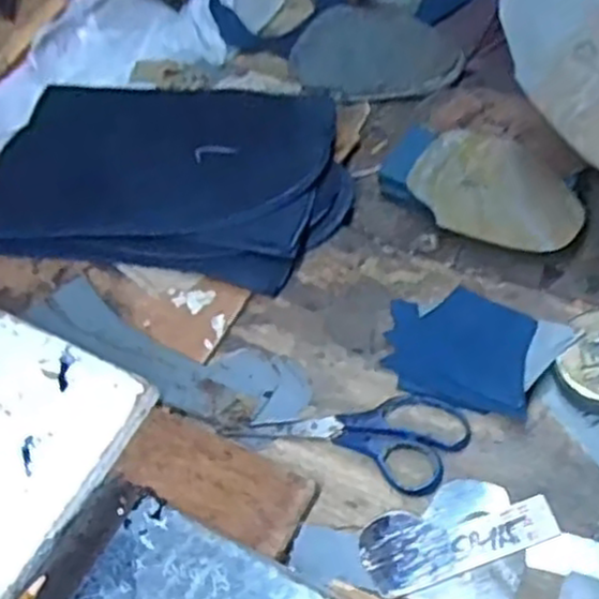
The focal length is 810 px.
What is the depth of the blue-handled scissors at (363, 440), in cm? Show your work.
Edges: (230, 427), (430, 493)
Actual span across the line of sight ≈ 15.1 cm
Span in pixels = √((430 − 230)² + (493 − 427)²) = 211 px
Distance from the camera = focal length × actual span / span in pixels = 810 × 15.1 / 211 = 58.0 cm
